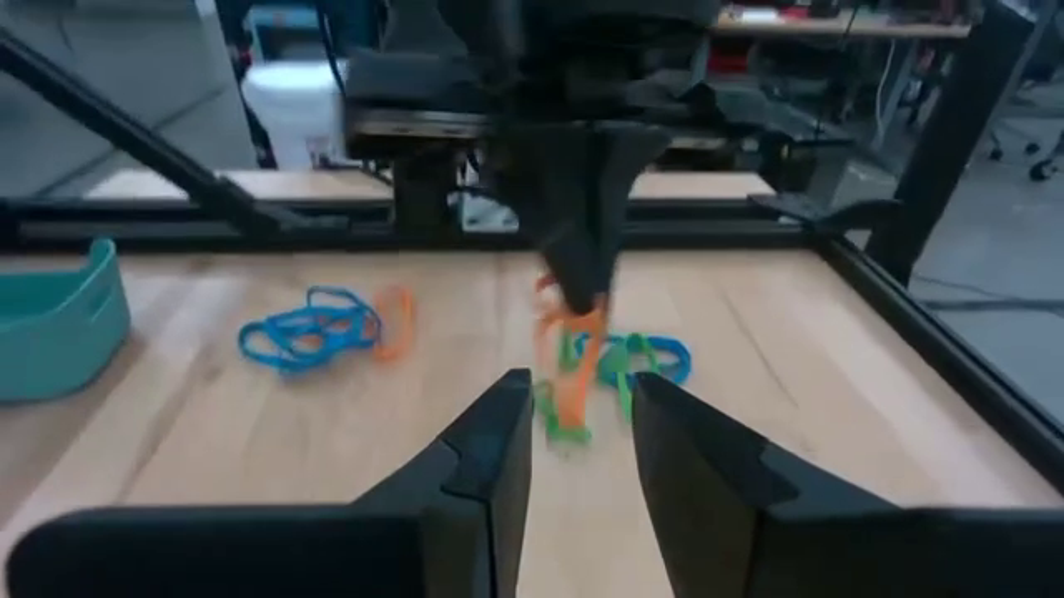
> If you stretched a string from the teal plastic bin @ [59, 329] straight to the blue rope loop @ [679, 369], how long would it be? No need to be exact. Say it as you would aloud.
Thirty-seven centimetres.
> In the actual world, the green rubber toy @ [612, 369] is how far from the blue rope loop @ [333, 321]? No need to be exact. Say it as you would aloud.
Twenty centimetres.
